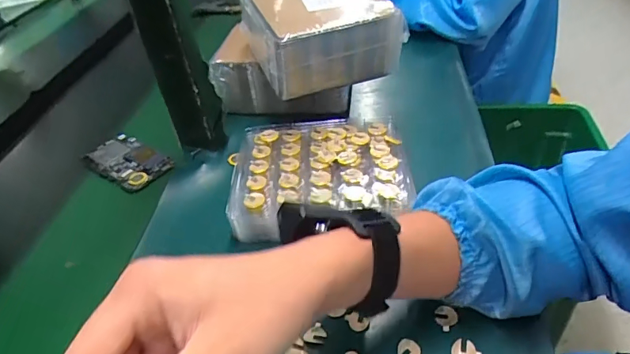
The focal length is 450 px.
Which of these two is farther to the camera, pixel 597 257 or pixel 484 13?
pixel 484 13

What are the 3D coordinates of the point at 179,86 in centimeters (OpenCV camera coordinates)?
(-14.5, -9.7, 48.3)

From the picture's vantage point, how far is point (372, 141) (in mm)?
468

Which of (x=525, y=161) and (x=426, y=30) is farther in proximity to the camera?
(x=525, y=161)

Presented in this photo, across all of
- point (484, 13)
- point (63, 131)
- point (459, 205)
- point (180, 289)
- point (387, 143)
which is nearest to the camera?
point (180, 289)

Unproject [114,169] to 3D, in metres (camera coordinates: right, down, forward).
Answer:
(-0.247, -0.009, 0.555)

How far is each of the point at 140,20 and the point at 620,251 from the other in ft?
1.48

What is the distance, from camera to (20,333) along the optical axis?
601 millimetres

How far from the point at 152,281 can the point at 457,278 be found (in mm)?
200

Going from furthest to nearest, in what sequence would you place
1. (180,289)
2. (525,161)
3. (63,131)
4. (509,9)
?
(63,131) → (525,161) → (509,9) → (180,289)

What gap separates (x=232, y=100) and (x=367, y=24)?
8.99 inches

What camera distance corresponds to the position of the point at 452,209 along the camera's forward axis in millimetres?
313

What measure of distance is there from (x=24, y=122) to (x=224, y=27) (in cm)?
41.8

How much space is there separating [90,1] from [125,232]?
813mm

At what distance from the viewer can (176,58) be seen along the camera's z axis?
0.46 metres

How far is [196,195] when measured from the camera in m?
0.51

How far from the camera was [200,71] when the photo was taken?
492mm

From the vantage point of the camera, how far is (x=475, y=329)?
1.120 ft

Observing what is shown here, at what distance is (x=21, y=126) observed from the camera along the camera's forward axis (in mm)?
812

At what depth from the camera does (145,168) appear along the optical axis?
55.2 cm

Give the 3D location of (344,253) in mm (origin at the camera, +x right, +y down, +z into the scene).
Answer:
(17, 45, 263)

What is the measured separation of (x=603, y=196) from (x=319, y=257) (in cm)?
19.5

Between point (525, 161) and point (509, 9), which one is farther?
point (525, 161)
